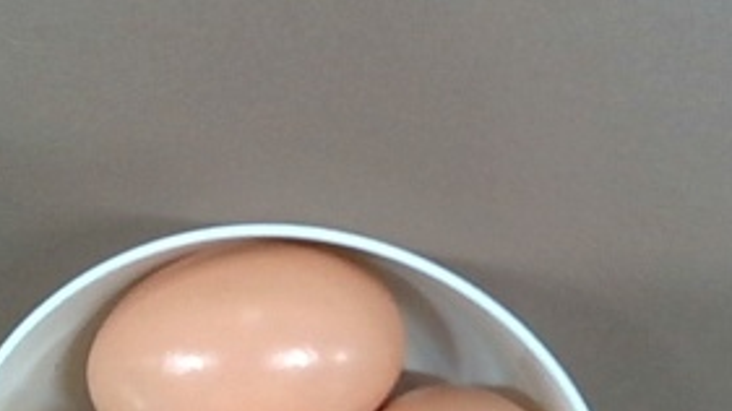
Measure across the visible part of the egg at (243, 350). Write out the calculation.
Physical span ≈ 5.8 cm
Endpoints: (88, 367), (401, 333)
Span in pixels = √((401 − 88)² + (367 − 333)²) = 315 px
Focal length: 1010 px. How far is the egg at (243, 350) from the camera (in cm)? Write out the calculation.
Depth = focal length × physical span ÷ span in pixels = 1010 × 5.8 ÷ 315 = 18.6 cm
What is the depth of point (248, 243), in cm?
18.9
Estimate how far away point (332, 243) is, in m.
0.193
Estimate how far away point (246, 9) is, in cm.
20.3
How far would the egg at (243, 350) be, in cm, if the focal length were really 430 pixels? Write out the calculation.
Depth = focal length × physical span ÷ span in pixels = 430 × 5.8 ÷ 315 = 7.9 cm
